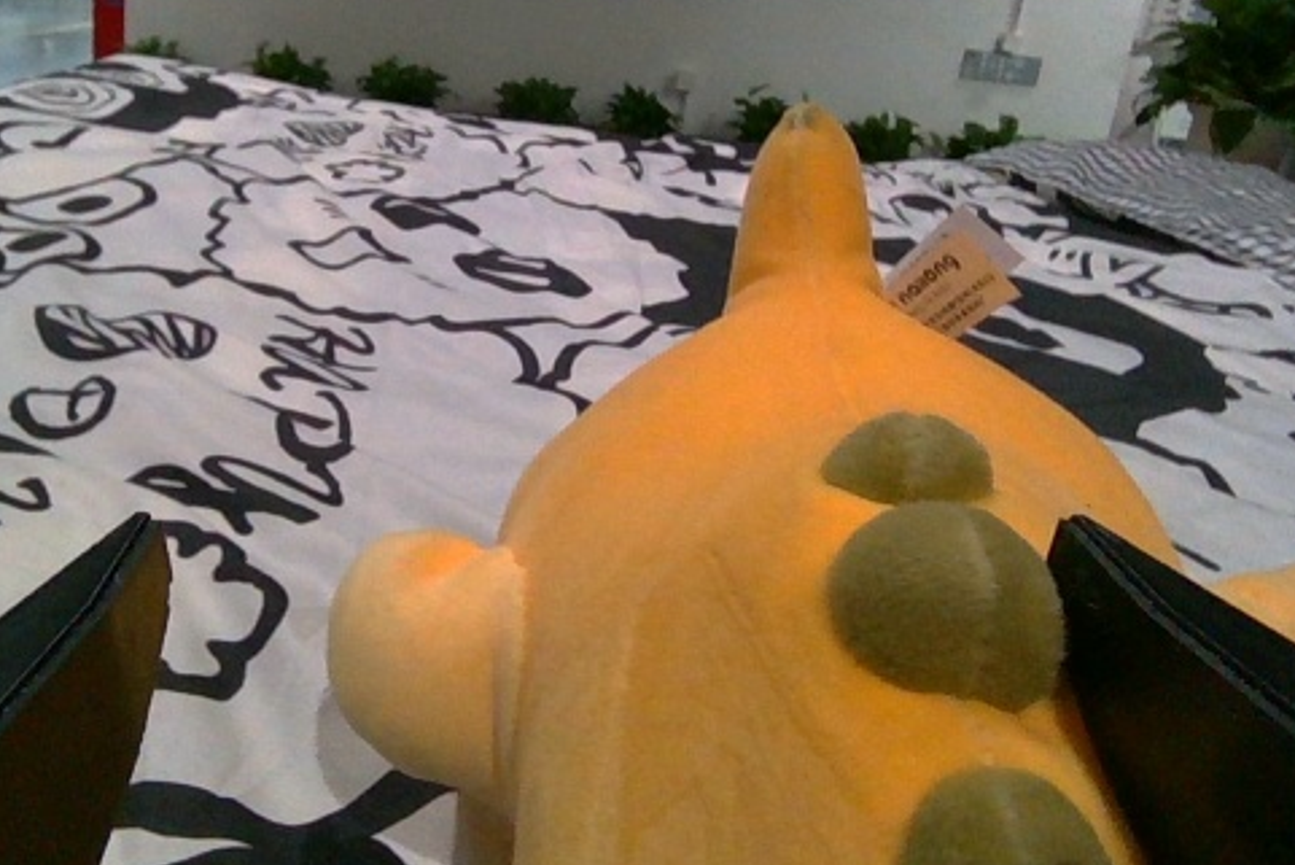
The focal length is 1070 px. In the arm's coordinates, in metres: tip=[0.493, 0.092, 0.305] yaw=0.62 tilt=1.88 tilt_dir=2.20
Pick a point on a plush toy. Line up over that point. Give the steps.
Plush toy: at (728, 658)
Where the gripper would land: (574, 823)
Offset right in the picture ≈ 0.016 m
Offset up in the picture ≈ 0.007 m
Picture right, in the arm's axes = (cos(yaw), sin(yaw)) = (cos(0.62), sin(0.62)) = (0.814, 0.581)
Picture up, in the arm's axes = (-sin(yaw), cos(yaw)) = (-0.581, 0.814)
Move = offset right · picture right + offset up · picture up = 0.016 · (0.814, 0.581) + 0.007 · (-0.581, 0.814) = (0.009, 0.015) m
New position = tip + move = (0.493, 0.092) + (0.009, 0.015) = (0.502, 0.107) m
Distance to move = √(0.009² + 0.015²) = 0.017 m
Lined up to begin with (within 0.02 m)? 0.017 < 0.02, so yes
